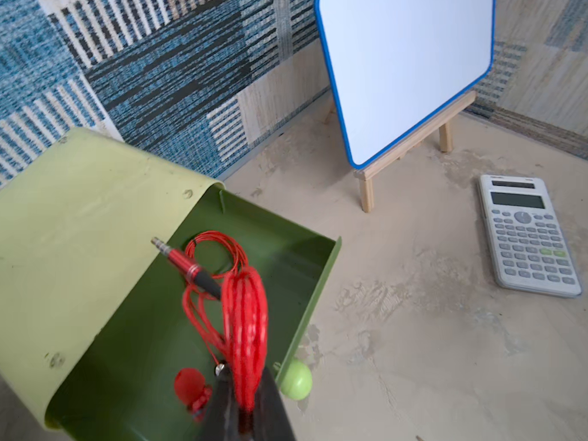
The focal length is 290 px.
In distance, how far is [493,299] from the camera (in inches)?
15.94

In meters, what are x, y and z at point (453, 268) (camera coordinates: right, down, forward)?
(0.208, 0.060, 0.428)

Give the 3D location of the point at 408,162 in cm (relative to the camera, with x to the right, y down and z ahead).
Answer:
(18.9, -9.4, 53.5)

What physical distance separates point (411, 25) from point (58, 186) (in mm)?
411

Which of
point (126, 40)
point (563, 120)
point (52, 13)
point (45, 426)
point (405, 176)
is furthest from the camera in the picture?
point (563, 120)

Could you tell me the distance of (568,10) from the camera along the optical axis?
18.90 inches

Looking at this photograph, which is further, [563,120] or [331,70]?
[563,120]

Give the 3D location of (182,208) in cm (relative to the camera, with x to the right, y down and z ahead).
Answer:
(-8.4, -0.8, 20.4)

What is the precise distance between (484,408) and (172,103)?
0.522 meters

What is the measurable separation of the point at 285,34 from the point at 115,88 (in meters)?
0.296

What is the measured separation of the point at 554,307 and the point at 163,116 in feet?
1.834

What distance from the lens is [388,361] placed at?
0.365 metres

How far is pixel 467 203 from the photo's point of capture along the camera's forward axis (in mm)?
483

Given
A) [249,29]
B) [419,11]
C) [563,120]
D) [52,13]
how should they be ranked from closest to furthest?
1. [52,13]
2. [419,11]
3. [249,29]
4. [563,120]

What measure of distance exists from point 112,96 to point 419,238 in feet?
1.529

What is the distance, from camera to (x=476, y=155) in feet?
1.759

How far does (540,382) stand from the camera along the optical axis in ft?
1.168

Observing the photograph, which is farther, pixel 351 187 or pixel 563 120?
pixel 563 120

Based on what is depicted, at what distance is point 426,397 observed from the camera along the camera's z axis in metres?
0.346

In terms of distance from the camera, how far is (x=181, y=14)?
0.356 m

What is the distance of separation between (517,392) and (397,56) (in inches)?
14.63

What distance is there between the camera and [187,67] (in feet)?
1.310

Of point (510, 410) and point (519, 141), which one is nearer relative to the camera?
point (510, 410)
